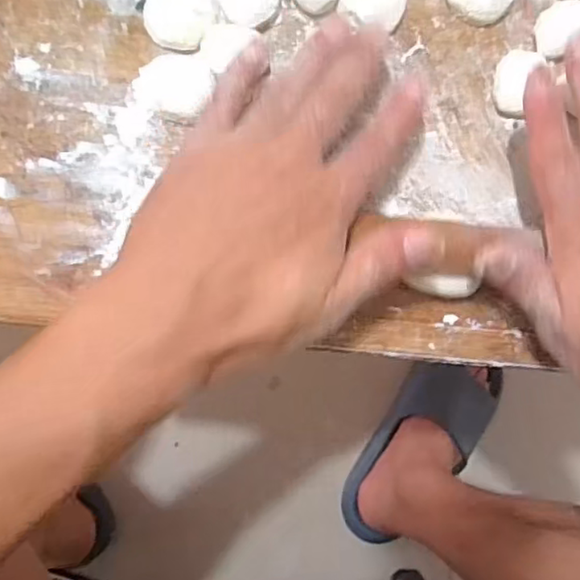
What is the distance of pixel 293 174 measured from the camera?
0.276 meters

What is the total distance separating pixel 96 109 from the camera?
324 millimetres

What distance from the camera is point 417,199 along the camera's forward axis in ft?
1.100

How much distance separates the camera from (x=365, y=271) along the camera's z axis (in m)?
0.268

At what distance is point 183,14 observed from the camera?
317 mm

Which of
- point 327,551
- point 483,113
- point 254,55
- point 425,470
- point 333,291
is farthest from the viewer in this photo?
point 327,551

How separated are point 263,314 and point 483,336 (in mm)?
139

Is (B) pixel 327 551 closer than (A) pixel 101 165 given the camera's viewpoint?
No

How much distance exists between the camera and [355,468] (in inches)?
30.79

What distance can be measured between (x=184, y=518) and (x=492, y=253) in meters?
0.615

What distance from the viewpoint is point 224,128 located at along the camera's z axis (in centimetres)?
28.4

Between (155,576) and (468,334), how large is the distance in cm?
58.6

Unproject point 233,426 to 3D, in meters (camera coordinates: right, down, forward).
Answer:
(-0.069, 0.169, 0.795)

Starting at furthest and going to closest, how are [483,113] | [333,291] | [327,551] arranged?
1. [327,551]
2. [483,113]
3. [333,291]

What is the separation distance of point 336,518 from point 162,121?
0.609 m

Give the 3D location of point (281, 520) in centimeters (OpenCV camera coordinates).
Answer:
(-0.9, 28.3, 79.4)

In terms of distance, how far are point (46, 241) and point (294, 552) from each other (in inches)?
23.53

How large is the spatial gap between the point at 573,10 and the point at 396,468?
0.503 meters

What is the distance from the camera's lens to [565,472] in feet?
2.620

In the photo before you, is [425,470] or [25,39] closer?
[25,39]

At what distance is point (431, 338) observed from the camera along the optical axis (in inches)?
13.11

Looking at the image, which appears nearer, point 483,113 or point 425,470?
point 483,113

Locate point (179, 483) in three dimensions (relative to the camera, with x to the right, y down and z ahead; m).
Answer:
(-0.132, 0.232, 0.780)
